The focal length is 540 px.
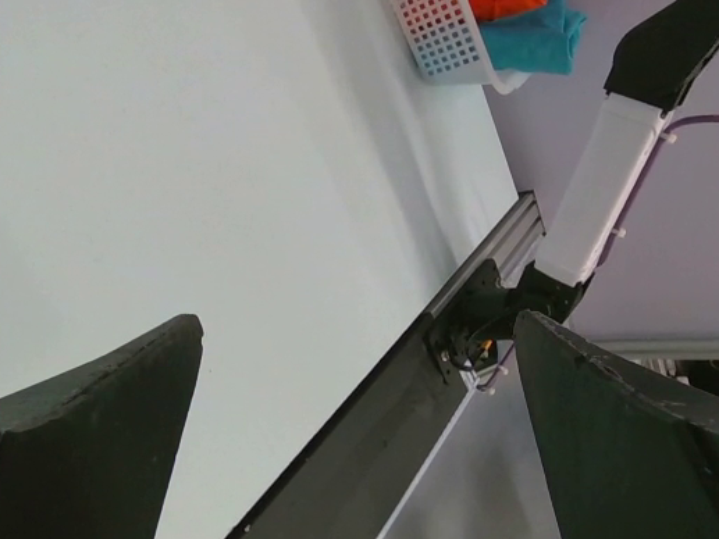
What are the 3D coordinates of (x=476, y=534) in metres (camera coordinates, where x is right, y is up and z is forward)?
(0.140, -0.317, 0.651)

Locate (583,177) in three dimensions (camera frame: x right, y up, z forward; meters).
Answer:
(0.211, 0.087, 0.507)

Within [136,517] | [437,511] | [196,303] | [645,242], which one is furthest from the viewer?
[645,242]

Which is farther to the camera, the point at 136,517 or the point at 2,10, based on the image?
the point at 2,10

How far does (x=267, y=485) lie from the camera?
1.419ft

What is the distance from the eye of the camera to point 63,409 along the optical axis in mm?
84

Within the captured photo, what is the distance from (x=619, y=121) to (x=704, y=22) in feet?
0.305

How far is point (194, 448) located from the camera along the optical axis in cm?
38.7

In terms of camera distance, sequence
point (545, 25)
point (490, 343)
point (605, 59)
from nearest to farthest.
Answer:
point (545, 25), point (490, 343), point (605, 59)

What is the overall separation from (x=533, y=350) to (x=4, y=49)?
35.0cm

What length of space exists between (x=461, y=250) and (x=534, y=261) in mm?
137

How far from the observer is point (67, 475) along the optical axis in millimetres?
83

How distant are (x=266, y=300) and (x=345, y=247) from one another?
0.114 meters

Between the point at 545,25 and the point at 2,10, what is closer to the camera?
the point at 2,10

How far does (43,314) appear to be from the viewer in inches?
12.65

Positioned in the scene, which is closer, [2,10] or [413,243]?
[2,10]

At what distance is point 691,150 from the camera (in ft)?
2.418

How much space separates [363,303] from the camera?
0.544m

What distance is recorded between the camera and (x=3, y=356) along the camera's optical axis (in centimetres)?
30.4

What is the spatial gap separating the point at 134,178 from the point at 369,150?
0.891 feet

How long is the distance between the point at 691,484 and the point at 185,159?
39.4 cm

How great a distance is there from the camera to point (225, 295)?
1.380 feet

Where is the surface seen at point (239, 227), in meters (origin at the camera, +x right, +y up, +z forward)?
(-0.096, 0.034, 0.438)
